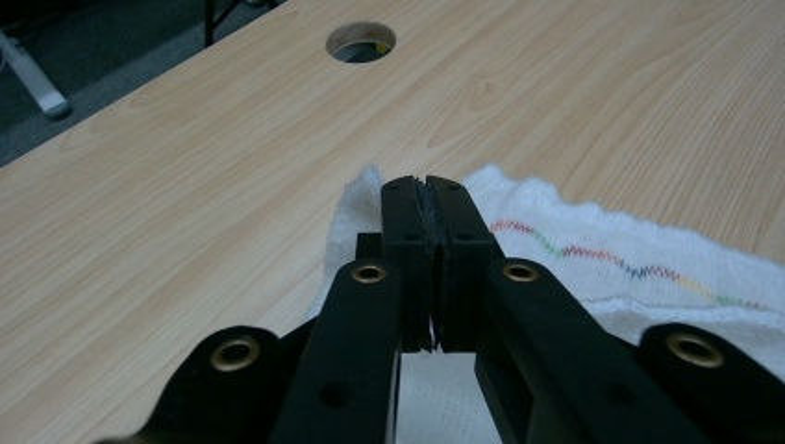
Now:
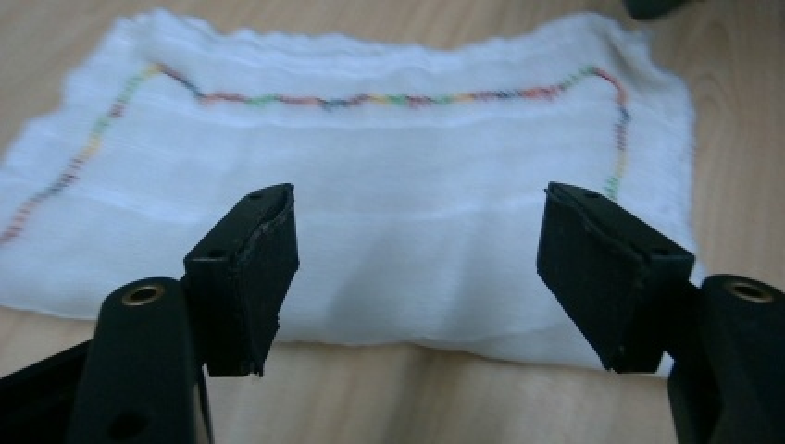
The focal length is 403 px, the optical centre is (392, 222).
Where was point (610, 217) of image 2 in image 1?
on the gripper
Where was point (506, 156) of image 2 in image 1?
out of view
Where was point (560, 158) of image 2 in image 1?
out of view
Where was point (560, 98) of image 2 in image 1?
out of view
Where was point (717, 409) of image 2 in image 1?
on the gripper
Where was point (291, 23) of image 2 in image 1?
[640, 209]
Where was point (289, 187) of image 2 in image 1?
on the gripper
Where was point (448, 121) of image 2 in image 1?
out of view
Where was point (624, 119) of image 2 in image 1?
out of view
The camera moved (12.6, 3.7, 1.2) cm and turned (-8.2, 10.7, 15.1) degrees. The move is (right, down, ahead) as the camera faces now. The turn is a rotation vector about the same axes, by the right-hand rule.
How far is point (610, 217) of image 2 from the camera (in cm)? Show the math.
Same point in image 1: it moves with the camera, so can't triangulate
Estimated depth: about 8.0 cm
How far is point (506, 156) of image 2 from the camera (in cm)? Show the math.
Same point in image 1: out of view, so can't triangulate
Estimated depth: about 16.8 cm
